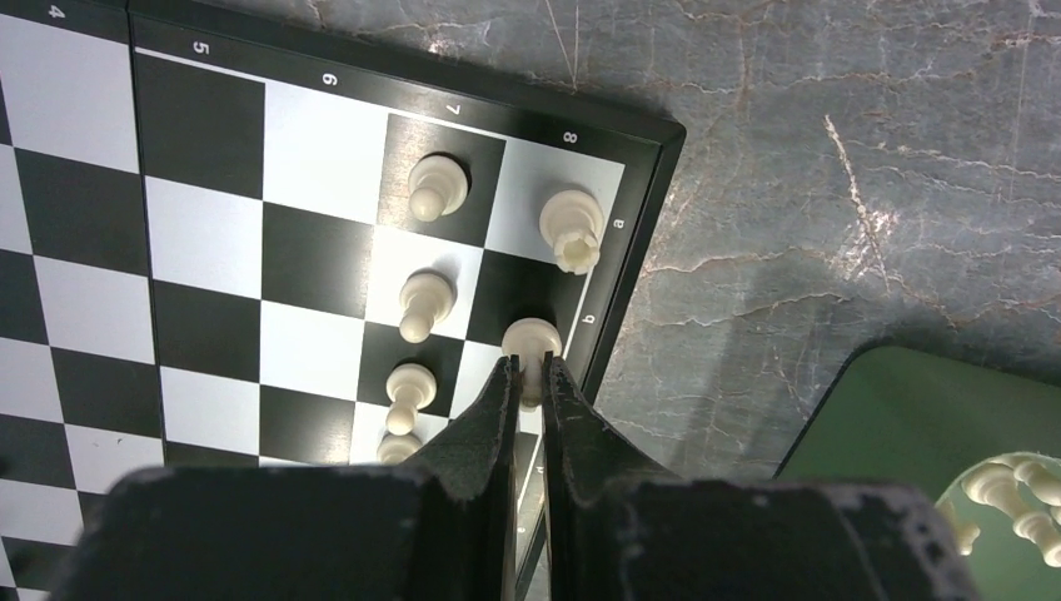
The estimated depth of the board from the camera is 5.6 inches.
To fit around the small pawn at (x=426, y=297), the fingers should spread 0.8 inches.
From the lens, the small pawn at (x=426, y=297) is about 6.1 inches away.
